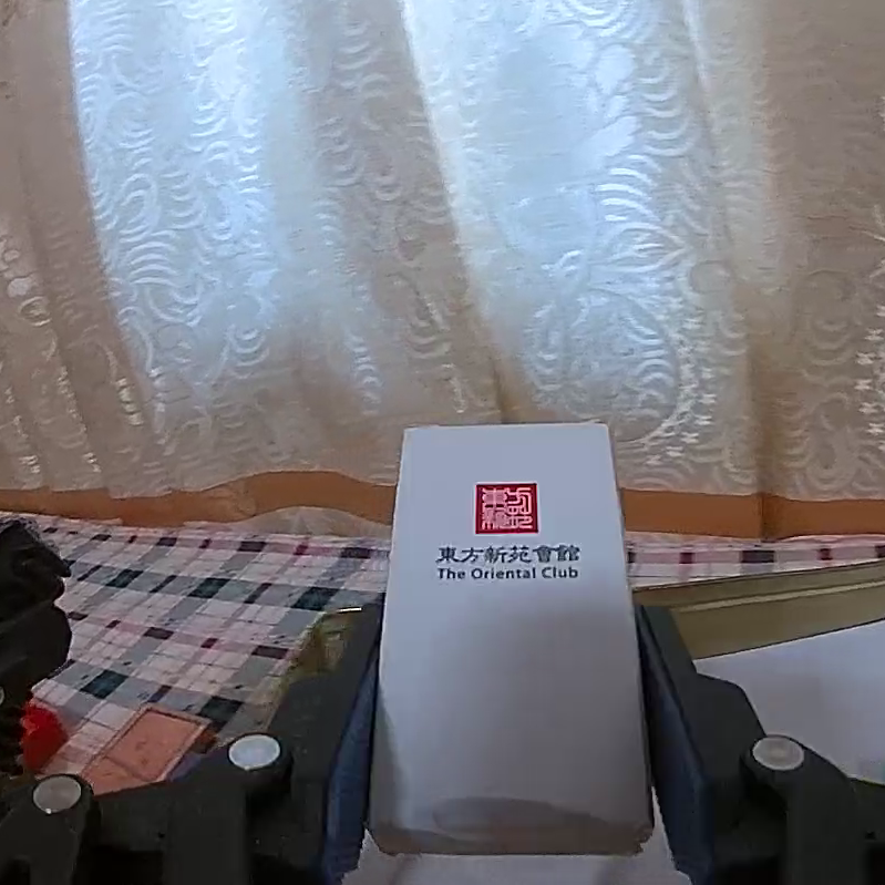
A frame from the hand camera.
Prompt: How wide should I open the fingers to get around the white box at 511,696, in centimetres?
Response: Close to 4.0 centimeters.

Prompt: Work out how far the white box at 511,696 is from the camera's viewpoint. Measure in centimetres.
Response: About 9.7 centimeters from the camera.

